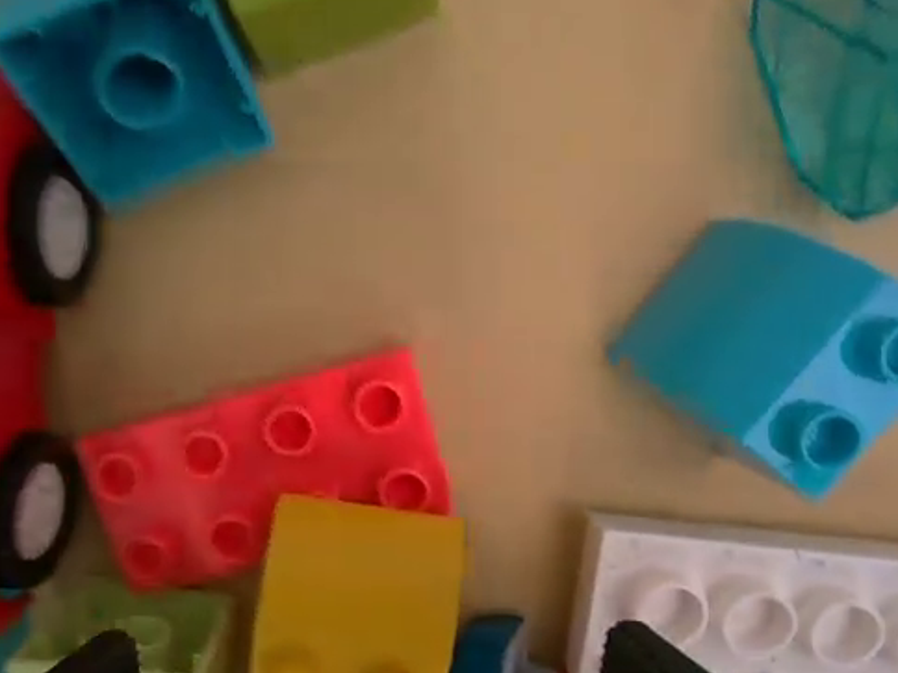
Operator: Should the operator aim the camera further right or left to frame the red block at x=269, y=457 in the middle?
A: right
B: left
Robot: B
Operator: Moving sideways, through which edge could the red block at x=269, y=457 leave the frame after the shorter trip: right or left?
A: left
B: right
Robot: A
Operator: Using top-left origin pixel coordinates, which of the yellow block at x=357, y=623 or the red block at x=269, y=457 has the minimum vertical coordinate?
A: the yellow block
B: the red block
Robot: B
